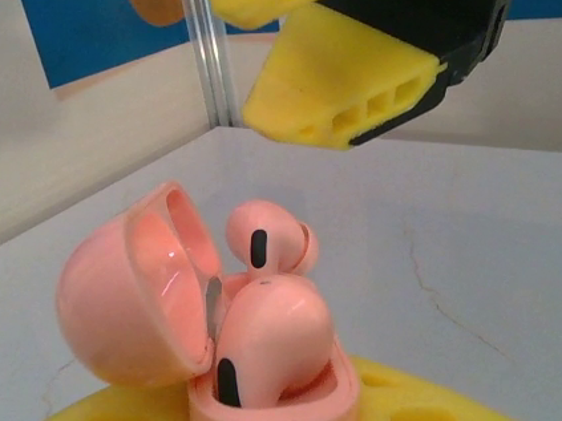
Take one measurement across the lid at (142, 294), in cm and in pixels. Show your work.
Real span ≈ 2.0 cm
Opposite edges: (102, 227), (192, 376)
Span in pixels = sqrt((192 - 102)^2 + (376 - 227)^2) = 174 px
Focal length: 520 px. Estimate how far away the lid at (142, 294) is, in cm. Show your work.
Distance = focal length * real span / span in pixels = 520 * 2.0 / 174 = 6.0 cm
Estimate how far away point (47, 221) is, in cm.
58.0
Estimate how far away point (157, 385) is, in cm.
6.2
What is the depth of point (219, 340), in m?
0.067
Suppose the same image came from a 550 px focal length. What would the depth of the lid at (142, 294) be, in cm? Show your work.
Distance = focal length * real span / span in pixels = 550 * 2.0 / 174 = 6.3 cm
